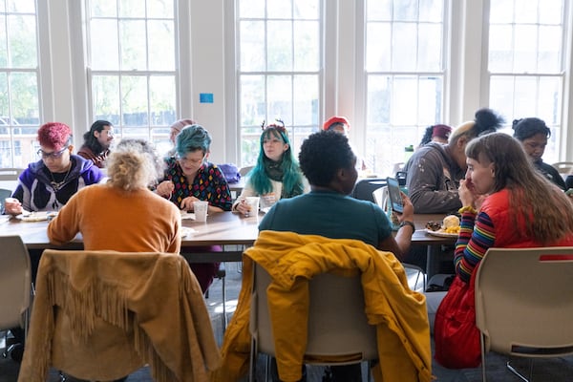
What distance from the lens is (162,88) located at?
18.5 ft

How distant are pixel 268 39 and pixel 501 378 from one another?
4.21 meters

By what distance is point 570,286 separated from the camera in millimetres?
1866

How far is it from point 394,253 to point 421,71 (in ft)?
14.7

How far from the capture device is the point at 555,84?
6.11m

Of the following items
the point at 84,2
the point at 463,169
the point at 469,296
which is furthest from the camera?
the point at 84,2

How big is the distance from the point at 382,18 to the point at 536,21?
1.78 meters

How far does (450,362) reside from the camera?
80.7 inches

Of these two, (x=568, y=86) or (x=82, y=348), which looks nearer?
(x=82, y=348)

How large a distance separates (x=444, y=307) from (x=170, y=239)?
115cm

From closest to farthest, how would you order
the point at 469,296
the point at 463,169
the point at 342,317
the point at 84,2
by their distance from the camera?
1. the point at 342,317
2. the point at 469,296
3. the point at 463,169
4. the point at 84,2

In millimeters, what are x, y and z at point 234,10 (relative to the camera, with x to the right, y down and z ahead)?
(-554, -1925, 5578)

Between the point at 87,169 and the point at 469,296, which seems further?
the point at 87,169

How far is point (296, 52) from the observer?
5738mm

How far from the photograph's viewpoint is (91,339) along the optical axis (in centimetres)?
173

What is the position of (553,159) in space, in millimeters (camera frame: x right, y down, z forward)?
(3187, -382, 6262)

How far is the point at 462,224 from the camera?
7.11 feet

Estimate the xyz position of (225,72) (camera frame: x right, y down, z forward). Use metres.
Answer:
(-0.66, -1.29, 5.67)

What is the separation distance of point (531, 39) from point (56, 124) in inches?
206

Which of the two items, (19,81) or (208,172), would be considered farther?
(19,81)

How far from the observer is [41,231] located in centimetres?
254

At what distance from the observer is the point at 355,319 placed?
65.9 inches

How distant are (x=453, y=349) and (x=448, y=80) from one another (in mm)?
4535
